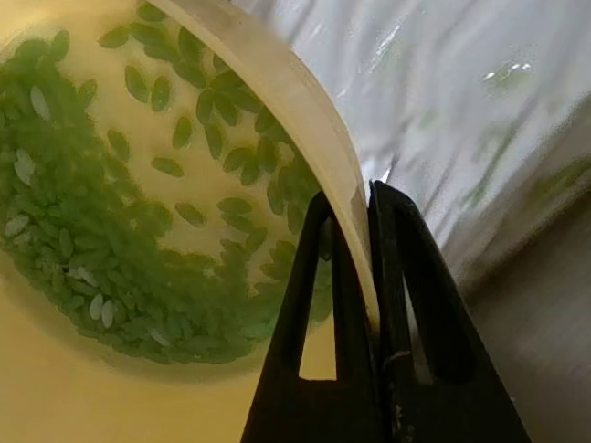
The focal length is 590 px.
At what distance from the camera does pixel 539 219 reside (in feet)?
1.32

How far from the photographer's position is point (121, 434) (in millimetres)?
179

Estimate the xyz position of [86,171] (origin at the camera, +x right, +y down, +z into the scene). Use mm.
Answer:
(-63, -15, 178)

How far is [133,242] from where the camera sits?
0.18 m

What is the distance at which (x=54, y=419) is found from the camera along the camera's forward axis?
180 millimetres

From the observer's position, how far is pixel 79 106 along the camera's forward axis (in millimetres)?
173

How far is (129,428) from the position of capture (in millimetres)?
180

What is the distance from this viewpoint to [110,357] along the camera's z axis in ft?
0.63

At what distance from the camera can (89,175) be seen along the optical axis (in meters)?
0.18

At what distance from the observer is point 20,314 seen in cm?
19.1
